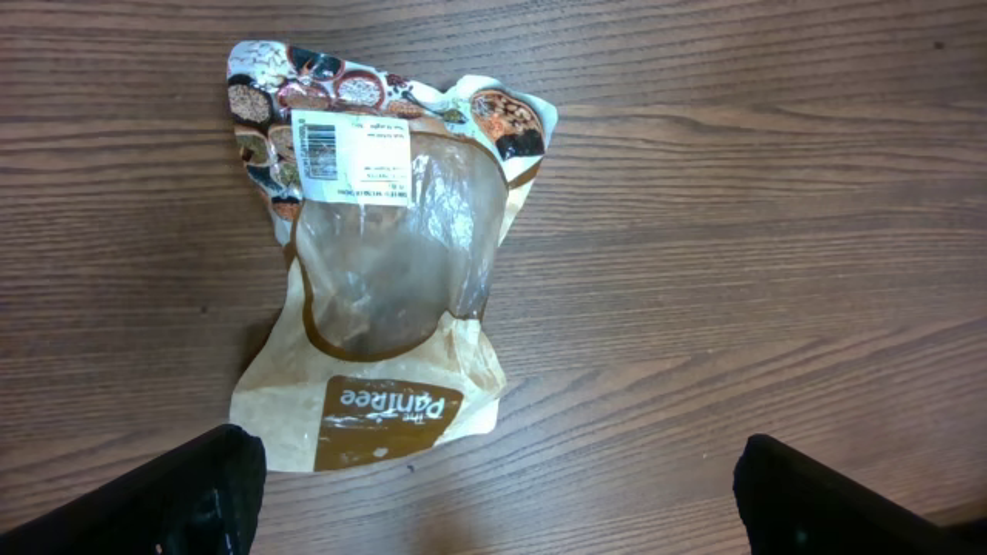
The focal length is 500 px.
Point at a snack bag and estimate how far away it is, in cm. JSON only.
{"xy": [392, 162], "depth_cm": 21.9}
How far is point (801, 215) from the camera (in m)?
0.337
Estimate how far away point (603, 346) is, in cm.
32.8
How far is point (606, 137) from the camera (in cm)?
29.3
